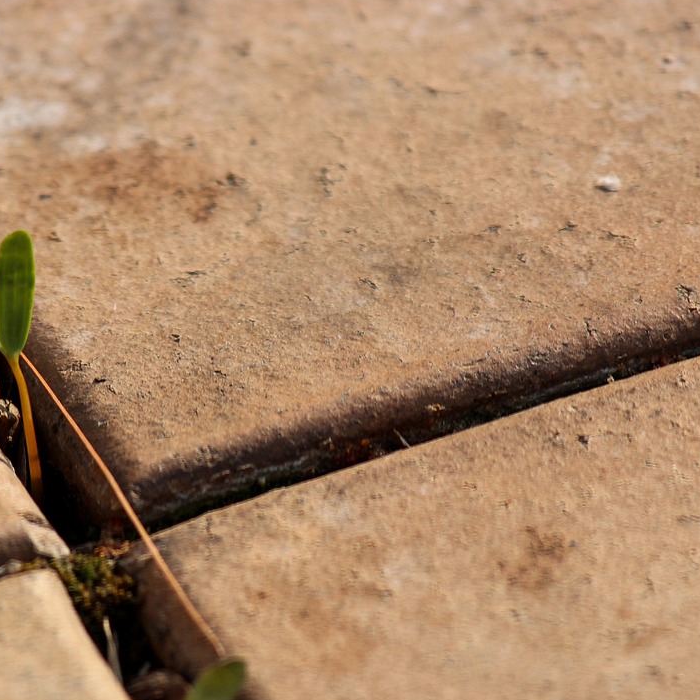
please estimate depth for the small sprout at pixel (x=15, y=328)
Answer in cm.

19.5 centimetres

